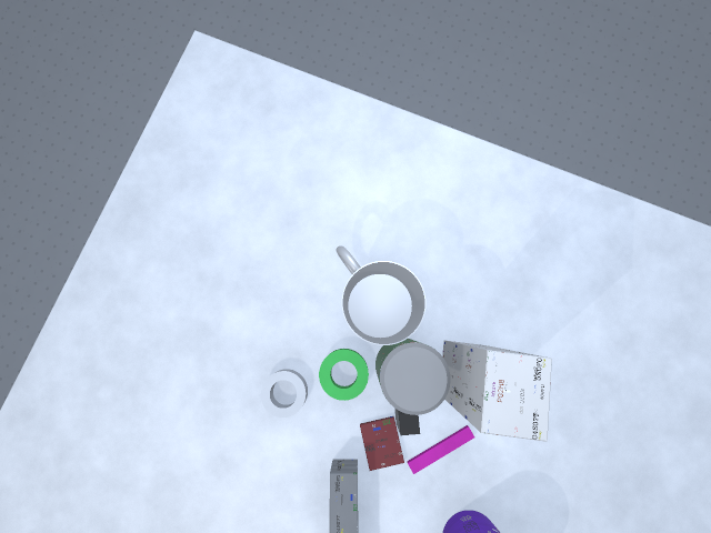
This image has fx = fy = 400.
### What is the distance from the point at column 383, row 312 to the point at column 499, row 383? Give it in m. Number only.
0.197

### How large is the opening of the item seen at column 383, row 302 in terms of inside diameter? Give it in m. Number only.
0.085

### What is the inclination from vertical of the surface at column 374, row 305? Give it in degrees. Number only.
90

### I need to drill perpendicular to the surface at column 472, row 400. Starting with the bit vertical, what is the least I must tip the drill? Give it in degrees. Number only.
90

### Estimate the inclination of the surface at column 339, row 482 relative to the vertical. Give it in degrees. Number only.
90

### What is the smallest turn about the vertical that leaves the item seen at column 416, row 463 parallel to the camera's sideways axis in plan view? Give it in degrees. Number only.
30

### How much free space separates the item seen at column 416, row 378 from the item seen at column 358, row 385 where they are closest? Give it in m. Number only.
0.009

